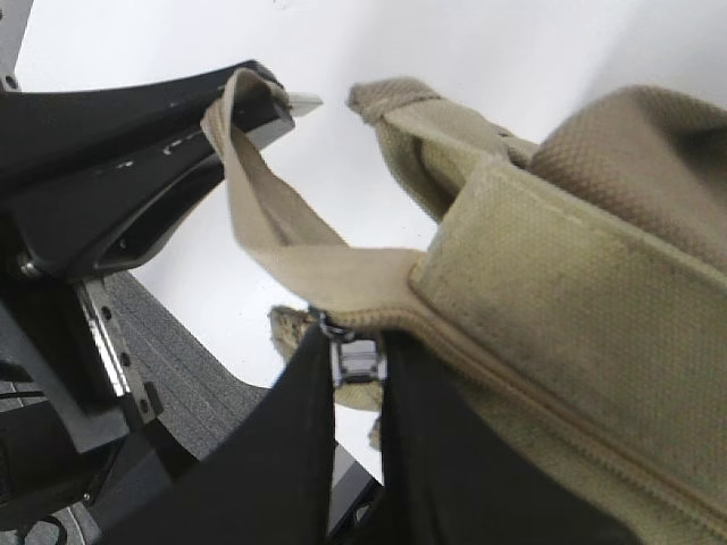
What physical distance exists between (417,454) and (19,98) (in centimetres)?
14.0

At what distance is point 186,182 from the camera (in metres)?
0.167

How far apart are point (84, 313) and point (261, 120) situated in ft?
0.249

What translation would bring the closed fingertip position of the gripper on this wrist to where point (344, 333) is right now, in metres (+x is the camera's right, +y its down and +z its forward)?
(-0.003, -0.011, -0.019)

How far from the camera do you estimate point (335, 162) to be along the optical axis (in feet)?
1.183

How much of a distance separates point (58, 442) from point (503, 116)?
0.416 m

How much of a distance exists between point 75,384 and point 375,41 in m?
0.256

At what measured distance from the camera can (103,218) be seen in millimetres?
148

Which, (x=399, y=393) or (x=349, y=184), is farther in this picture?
(x=349, y=184)

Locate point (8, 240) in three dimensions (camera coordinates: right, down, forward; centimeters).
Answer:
(-9.5, -0.3, 14.9)

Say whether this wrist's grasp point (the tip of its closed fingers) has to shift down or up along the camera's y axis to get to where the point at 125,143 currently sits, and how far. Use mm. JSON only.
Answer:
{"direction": "up", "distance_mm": 54}

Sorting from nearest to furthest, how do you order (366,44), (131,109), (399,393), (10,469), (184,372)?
(399,393) → (131,109) → (366,44) → (10,469) → (184,372)

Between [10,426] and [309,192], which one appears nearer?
[309,192]

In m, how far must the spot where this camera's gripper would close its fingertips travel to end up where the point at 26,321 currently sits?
0.095

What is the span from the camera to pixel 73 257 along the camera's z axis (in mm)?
147

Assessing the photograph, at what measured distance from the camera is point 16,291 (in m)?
0.151

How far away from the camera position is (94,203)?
14.8cm

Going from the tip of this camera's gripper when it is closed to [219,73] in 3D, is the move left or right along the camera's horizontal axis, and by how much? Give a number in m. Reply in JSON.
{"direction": "left", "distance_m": 0.039}

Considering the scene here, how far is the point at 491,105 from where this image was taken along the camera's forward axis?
0.303 m

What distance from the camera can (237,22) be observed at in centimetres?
38.9

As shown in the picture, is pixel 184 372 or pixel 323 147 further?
pixel 184 372

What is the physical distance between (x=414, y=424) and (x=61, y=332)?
121 mm

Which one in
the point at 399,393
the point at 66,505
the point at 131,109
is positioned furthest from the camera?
the point at 66,505

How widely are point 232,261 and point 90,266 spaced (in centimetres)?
26.5

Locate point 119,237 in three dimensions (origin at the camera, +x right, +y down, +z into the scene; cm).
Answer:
(-7.3, -0.4, 16.6)

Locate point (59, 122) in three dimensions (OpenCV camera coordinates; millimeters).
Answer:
(-80, -34, 147)

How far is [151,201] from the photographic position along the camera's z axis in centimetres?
15.1
